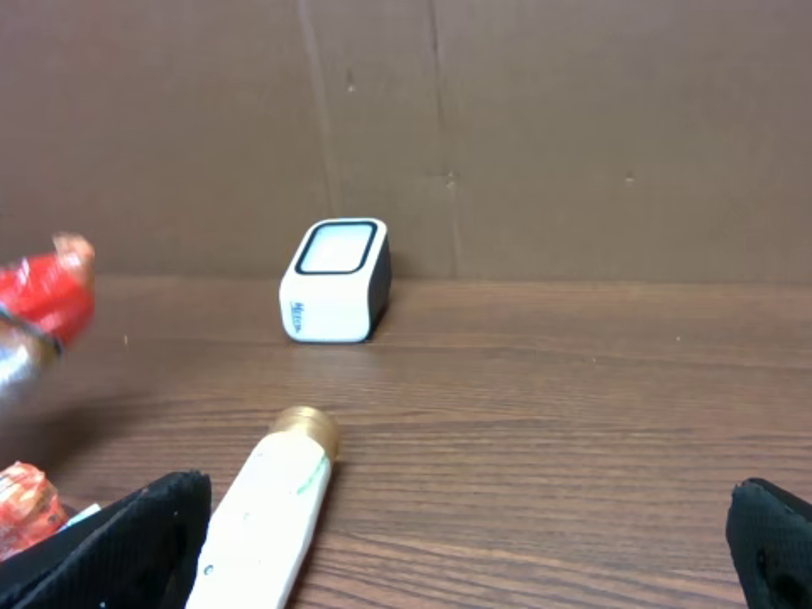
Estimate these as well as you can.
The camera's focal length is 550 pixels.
How much further along its pointing direction must the tool tip go to reach the level of the white barcode scanner in mm?
Answer: 411
To get my fingers lined up with the white barcode scanner, which way and how far do I move sideways in mm?
Answer: left by 130
how far forward must the claw go to be level with the white tube
(Unit: mm)
Answer: 142
The white tube on the left side of the tool? Yes or no?
Answer: yes
